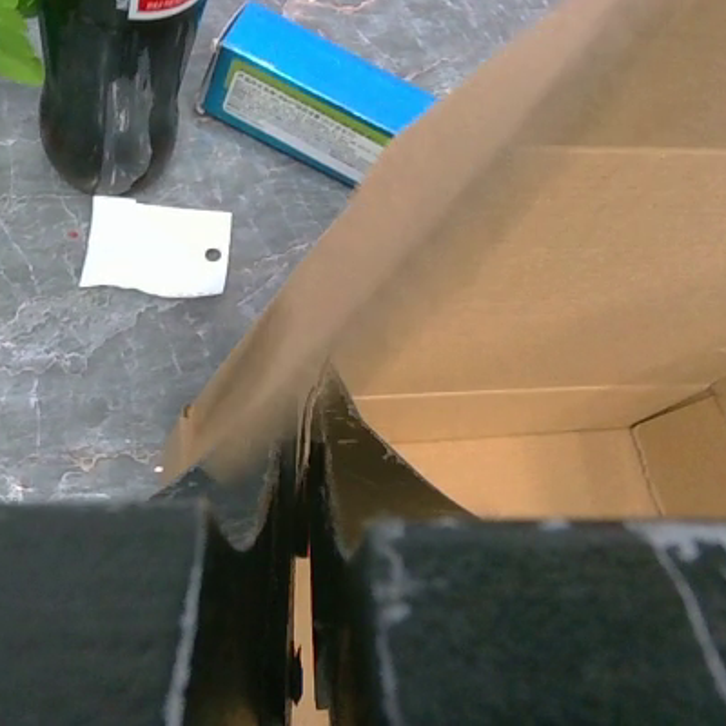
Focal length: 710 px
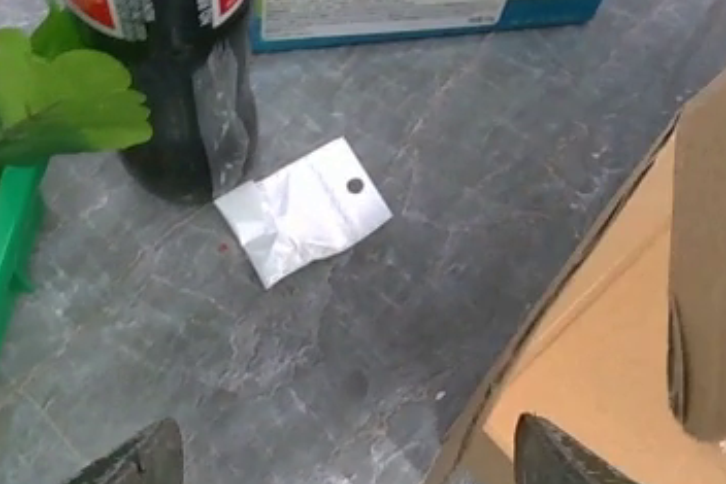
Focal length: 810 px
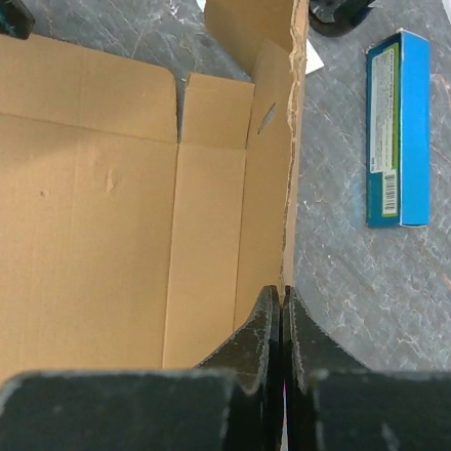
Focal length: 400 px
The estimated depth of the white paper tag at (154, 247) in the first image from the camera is 34.2 cm.
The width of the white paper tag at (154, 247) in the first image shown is 6.7 cm.
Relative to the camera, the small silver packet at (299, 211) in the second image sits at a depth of 37.0 cm.
